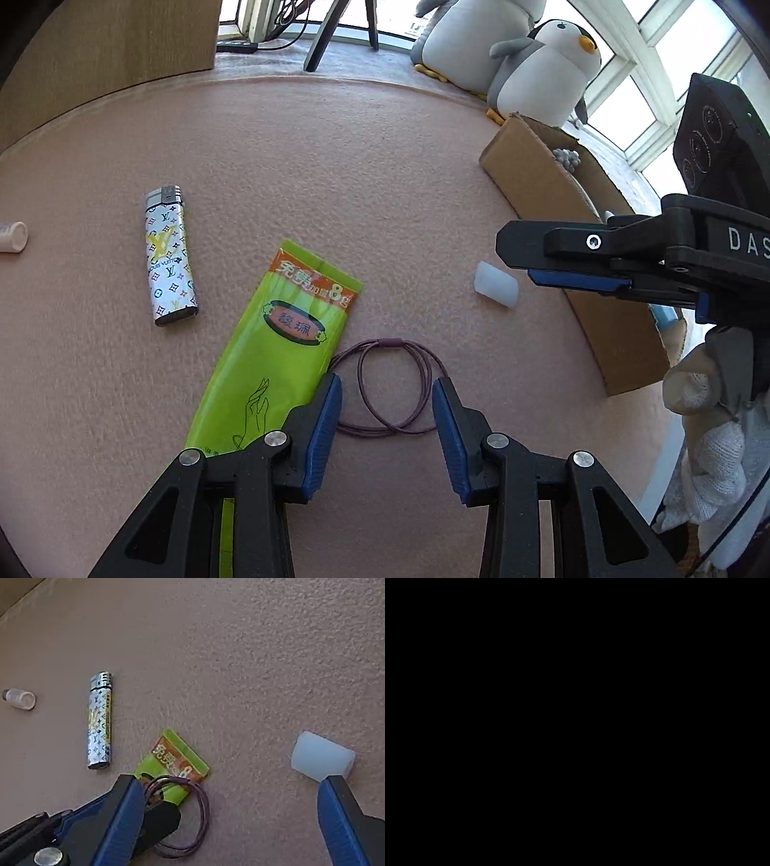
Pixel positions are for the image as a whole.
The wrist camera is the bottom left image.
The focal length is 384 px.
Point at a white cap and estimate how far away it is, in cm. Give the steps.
Location: (322, 757)
Opposite edges: (313, 779), (330, 740)
Span in pixels = sqrt((330 - 313)**2 + (779 - 740)**2) = 43 px
True span ~ 2.1 cm
Depth = focal length * true span / span in pixels = 384 * 2.1 / 43 = 18.8 cm
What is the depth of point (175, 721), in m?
0.260
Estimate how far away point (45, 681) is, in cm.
39.1
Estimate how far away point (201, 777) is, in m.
0.230
